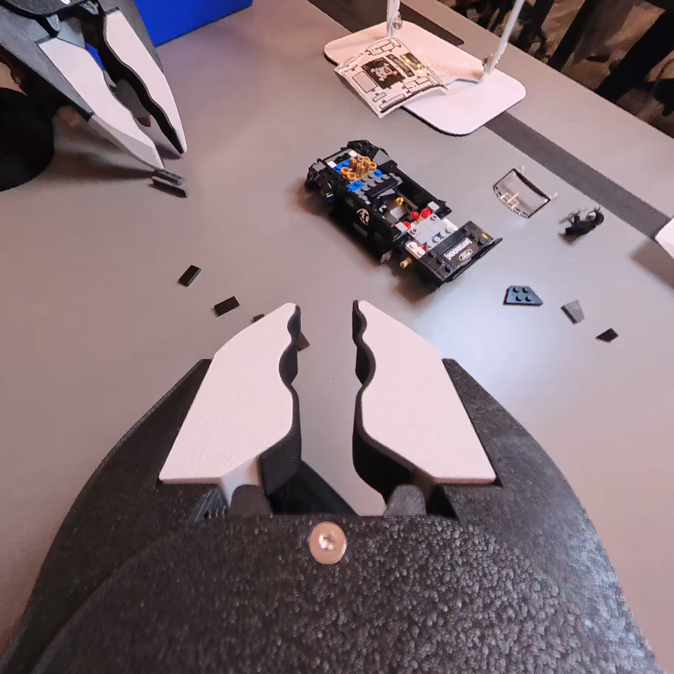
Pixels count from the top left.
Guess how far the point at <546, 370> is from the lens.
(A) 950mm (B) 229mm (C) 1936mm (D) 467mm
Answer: B
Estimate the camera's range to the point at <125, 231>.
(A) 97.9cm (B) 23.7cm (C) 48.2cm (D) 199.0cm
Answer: B
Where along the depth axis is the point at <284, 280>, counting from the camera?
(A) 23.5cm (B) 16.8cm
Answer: A
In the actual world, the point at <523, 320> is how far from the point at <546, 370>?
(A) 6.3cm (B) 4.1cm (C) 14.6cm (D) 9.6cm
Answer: B
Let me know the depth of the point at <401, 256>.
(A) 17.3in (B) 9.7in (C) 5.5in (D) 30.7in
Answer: B
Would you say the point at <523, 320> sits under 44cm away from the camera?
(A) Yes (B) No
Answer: A
